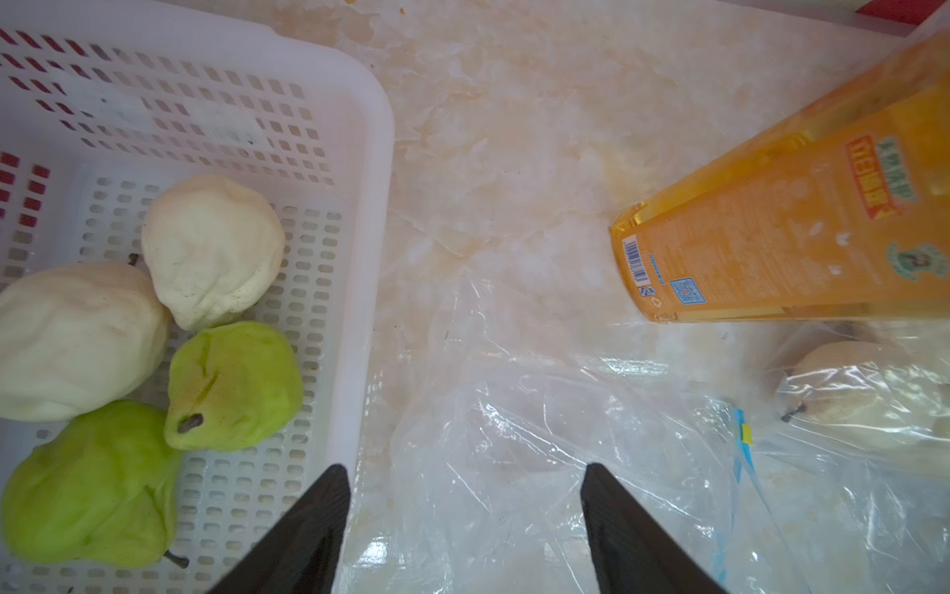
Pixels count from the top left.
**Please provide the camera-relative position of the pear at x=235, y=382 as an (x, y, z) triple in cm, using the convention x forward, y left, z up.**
(17.5, 12.3, -4.5)

